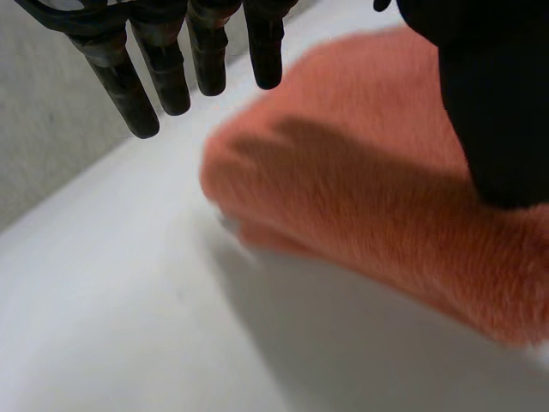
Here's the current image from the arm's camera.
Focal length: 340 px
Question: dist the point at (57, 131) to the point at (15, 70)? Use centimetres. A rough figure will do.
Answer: 11 centimetres

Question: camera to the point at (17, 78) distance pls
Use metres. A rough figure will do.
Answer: 0.54 metres

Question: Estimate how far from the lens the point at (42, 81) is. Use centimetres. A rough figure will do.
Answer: 55 centimetres

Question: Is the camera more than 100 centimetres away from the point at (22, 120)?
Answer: No

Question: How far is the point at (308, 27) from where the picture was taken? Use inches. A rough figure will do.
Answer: 23 inches

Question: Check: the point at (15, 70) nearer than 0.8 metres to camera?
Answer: Yes

